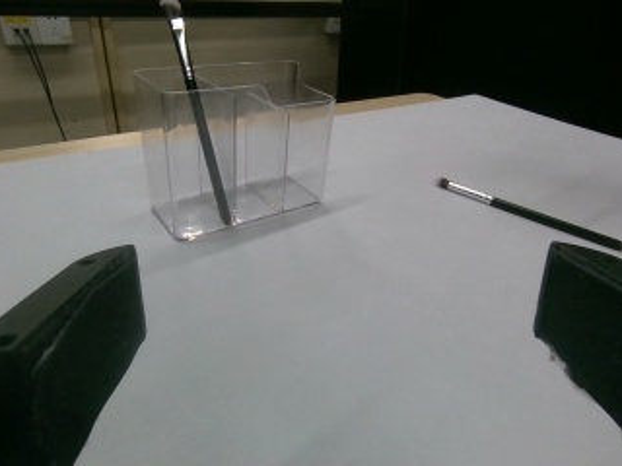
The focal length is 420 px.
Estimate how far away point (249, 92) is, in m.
0.259
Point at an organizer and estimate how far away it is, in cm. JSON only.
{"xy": [267, 111], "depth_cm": 27.2}
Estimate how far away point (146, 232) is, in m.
0.295
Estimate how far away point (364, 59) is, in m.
1.467
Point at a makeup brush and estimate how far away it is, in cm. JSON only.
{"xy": [177, 33], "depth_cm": 27.9}
